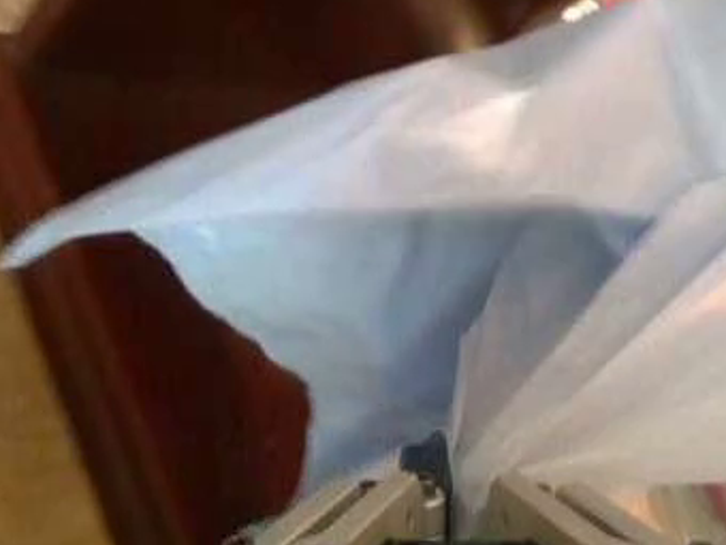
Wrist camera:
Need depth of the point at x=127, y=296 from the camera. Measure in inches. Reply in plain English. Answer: Looking through the camera, the point at x=127, y=296 is about 24.0 inches away.
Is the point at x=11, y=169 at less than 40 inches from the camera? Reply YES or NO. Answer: YES.
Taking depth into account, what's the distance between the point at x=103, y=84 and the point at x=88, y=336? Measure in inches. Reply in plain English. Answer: Between the point at x=103, y=84 and the point at x=88, y=336, the distance is 7.9 inches.
